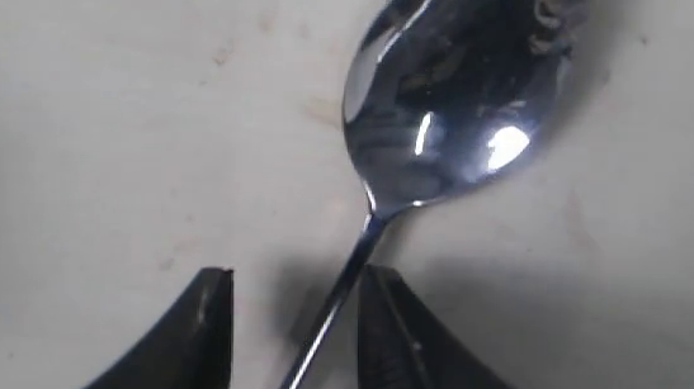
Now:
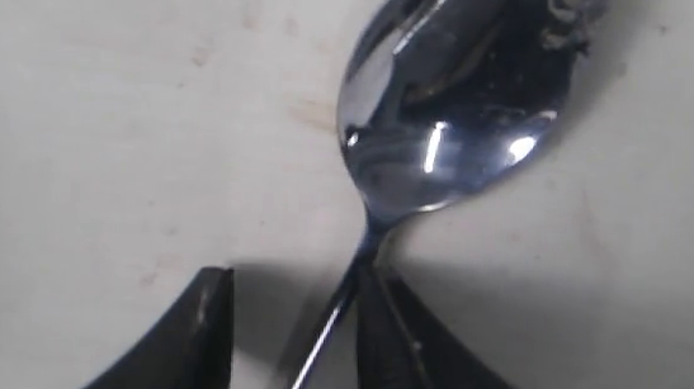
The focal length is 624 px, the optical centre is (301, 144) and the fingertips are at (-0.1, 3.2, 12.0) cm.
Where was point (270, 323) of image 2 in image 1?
[276, 309]
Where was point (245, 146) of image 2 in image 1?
[258, 143]
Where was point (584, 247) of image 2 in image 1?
[571, 241]
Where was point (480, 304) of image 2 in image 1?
[473, 294]
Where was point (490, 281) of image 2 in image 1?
[484, 273]
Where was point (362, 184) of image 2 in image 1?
[365, 177]
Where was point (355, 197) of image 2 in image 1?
[359, 188]
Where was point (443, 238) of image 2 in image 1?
[441, 231]
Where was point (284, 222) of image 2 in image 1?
[292, 215]
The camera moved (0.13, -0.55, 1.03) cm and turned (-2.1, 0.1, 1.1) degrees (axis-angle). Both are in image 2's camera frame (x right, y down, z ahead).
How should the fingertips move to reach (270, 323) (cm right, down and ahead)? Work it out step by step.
In image 1: (276, 309)
Lens distortion: small
Without the rotation = (276, 309) rotated by (2.1, -0.1, -1.1) degrees = (278, 285)
Disparity in y = 285 - 323 = -38 px
Pixels from centre = 285 - 144 = 141 px
Depth = (focal length · move down - pixels from centre · move ahead) / disparity = (624 · (-0.55) - 141 · 1.03) / (-38) = (-343.2 - 145.23) / (-38) = -488.43 / (-38) = 12.9 cm
Right of the camera = (x - centre x) · depth / focal length = (270 - 301) · 12.9 / 624 = -0.6 cm
Down from the camera = (y - centre y) · depth / focal length = (323 - 144) · 12.9 / 624 = 3.7 cm
From the fingertips = (right, down, depth) - fingertips = (-0.6, 3.7, 12.9) - (-0.1, 3.2, 12.0) = (-0.5, 0.5, 0.9) cm
Would the fingertips close on that exact spot? maybe
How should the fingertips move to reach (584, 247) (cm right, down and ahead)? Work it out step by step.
In image 1: (571, 241)
Lens distortion: small
Without the rotation = (571, 241) rotated by (2.1, -0.1, -1.1) degrees = (570, 212)
Disparity in y = 212 - 247 = -35 px
Pixels from centre = 212 - 144 = 68 px
Depth = (focal length · move down - pixels from centre · move ahead) / disparity = (624 · (-0.55) - 68 · 1.03) / (-35) = (-343.2 - 70.04) / (-35) = -413.24 / (-35) = 11.8 cm
Right of the camera = (x - centre x) · depth / focal length = (584 - 301) · 11.8 / 624 = 5.4 cm
Down from the camera = (y - centre y) · depth / focal length = (247 - 144) · 11.8 / 624 = 1.9 cm
From the fingertips = (right, down, depth) - fingertips = (5.4, 1.9, 11.8) - (-0.1, 3.2, 12.0) = (5.5, -1.3, -0.2) cm
Would the fingertips close on that exact spot? no
